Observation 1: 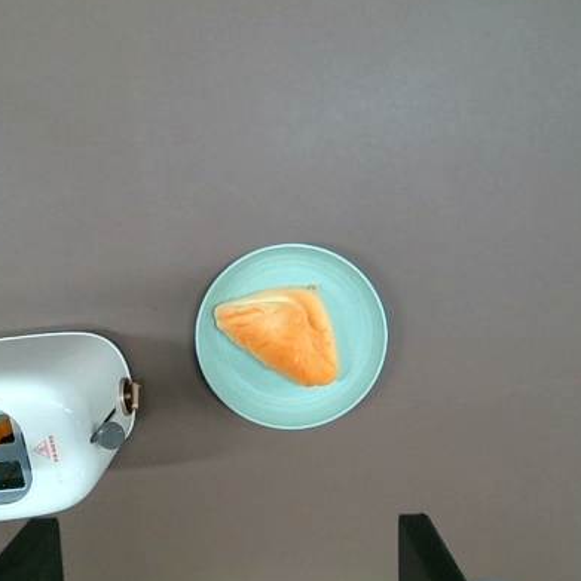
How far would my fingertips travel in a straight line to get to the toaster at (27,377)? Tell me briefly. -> Close to 37.2 centimeters.
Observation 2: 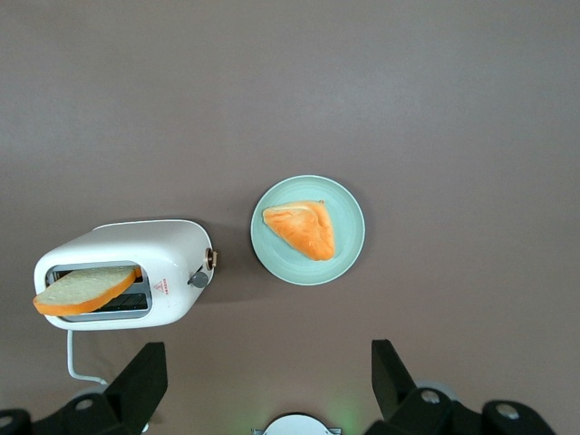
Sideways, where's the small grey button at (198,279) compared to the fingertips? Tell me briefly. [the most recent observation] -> Close to 13.2 centimeters to the left.
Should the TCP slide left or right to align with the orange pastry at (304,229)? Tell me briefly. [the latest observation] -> From what I can see, right.
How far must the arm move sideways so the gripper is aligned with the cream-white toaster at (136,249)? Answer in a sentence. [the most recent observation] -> I'd say 21.2 centimeters to the left.
